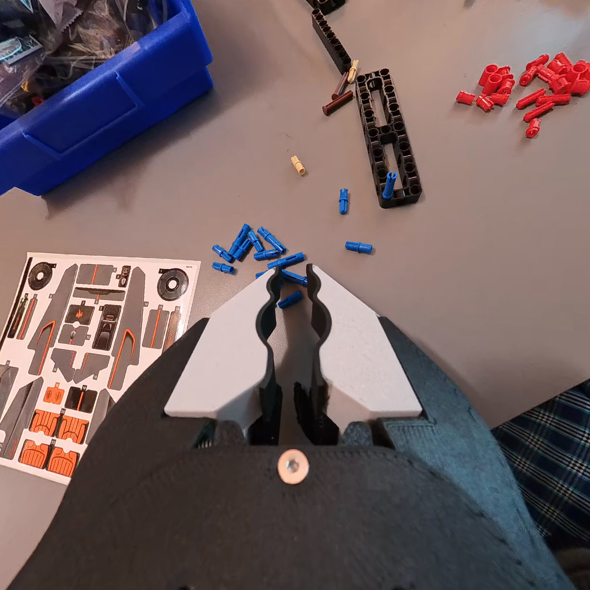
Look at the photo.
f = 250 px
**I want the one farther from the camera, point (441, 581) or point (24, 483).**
point (24, 483)

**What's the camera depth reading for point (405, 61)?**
18.0 centimeters

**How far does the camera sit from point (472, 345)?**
12.8 centimeters

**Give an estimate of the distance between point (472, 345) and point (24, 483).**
28.5 centimeters

